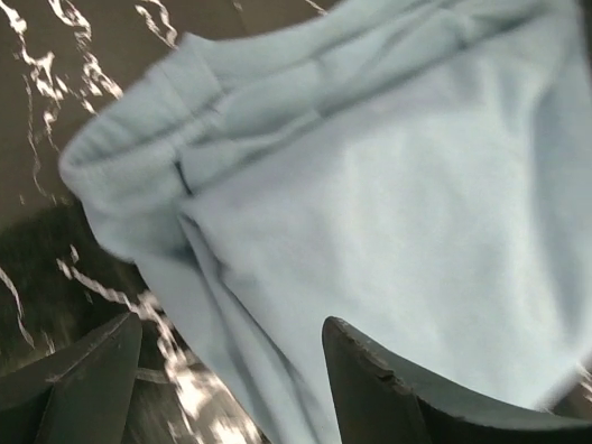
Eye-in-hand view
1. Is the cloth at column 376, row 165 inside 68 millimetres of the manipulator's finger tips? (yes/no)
no
